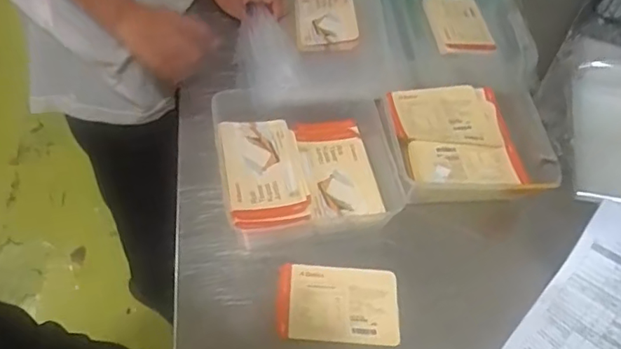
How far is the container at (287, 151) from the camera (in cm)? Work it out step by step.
Opposite edges: (220, 171), (397, 171)
Real size ≈ 21.3 cm
Size in pixels = 397 − 220 = 177 px
Focal length ≈ 540 px
Distance from the camera = focal length × real size ÷ size in pixels = 540 × 21.3 ÷ 177 = 65.0 cm
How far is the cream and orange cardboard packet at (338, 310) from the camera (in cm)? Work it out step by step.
Opposite edges: (276, 300), (398, 309)
Real size ≈ 13.3 cm
Size in pixels = √((398 − 276)² + (309 − 300)²) = 122 px
Distance from the camera = focal length × real size ÷ size in pixels = 540 × 13.3 ÷ 122 = 58.9 cm
